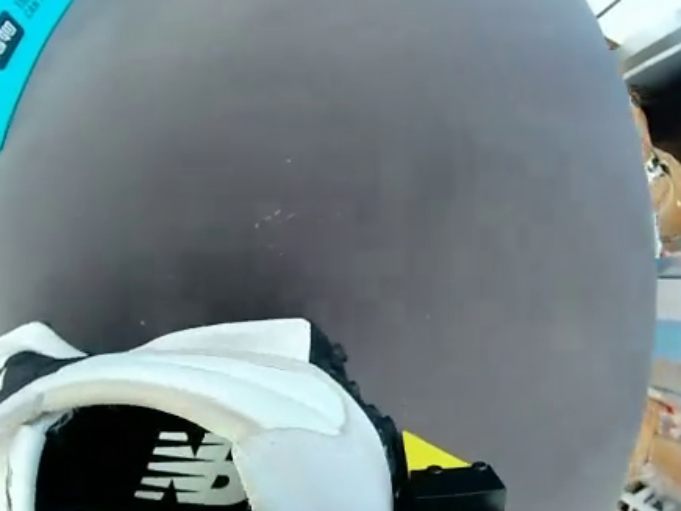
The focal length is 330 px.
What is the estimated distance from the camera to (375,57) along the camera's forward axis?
20.6cm

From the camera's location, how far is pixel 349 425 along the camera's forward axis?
0.081m

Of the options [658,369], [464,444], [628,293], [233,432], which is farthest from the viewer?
[658,369]

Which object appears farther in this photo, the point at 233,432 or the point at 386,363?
the point at 386,363

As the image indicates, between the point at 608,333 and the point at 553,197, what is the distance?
0.403 ft

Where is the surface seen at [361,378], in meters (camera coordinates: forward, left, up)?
(0.185, -0.012, -0.072)

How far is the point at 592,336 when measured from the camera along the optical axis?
0.198 m

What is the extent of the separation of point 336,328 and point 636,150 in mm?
336

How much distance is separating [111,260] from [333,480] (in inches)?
7.76

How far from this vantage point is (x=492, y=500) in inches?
2.43

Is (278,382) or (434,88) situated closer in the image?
(278,382)

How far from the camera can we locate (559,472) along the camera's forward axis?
0.611ft

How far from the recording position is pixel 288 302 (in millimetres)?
186

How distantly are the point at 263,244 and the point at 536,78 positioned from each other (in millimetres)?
254

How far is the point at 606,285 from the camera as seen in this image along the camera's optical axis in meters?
0.203

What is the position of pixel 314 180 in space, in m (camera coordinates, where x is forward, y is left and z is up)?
(0.194, 0.016, 0.045)

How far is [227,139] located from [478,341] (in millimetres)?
205

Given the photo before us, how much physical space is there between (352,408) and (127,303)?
0.169 m

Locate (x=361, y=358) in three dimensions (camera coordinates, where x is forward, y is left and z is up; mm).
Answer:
(186, -12, -60)

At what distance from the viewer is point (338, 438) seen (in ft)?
0.246

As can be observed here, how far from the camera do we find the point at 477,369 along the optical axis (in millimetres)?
190

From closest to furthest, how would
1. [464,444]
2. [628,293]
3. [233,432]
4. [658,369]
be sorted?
[233,432], [464,444], [628,293], [658,369]

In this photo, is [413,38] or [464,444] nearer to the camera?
[464,444]
